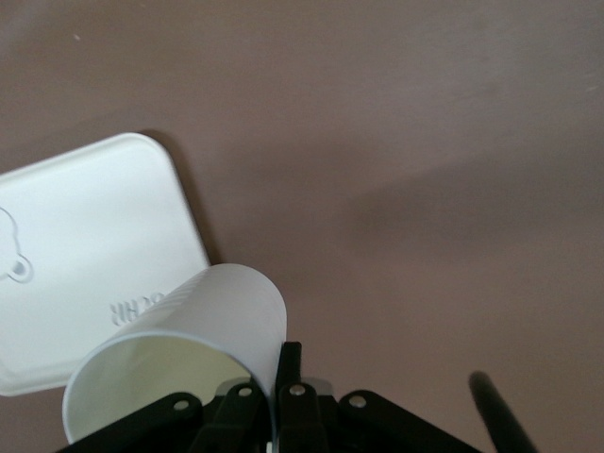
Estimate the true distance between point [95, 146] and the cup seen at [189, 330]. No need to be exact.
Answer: approximately 26 cm
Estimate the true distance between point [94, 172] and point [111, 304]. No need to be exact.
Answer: approximately 13 cm
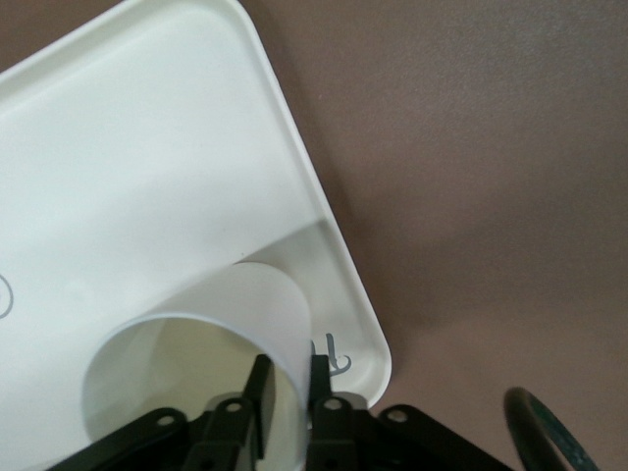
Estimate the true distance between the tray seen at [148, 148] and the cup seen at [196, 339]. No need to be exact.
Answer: approximately 10 cm
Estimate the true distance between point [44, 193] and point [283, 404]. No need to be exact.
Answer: approximately 16 cm
